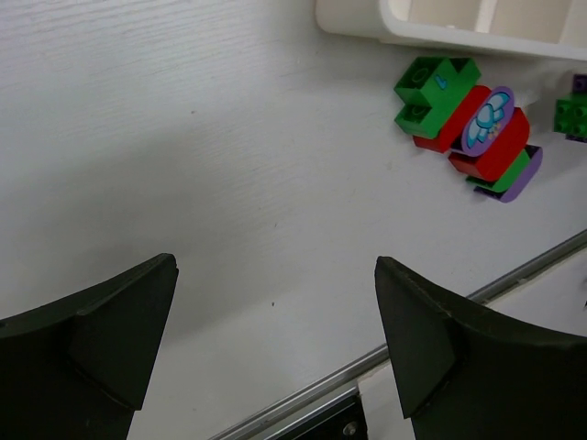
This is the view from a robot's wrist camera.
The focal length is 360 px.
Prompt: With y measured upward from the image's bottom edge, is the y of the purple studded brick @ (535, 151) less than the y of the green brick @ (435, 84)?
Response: yes

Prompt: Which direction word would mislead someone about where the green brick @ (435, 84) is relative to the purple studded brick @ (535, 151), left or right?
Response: right

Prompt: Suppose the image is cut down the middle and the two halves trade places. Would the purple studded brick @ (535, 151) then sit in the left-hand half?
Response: yes

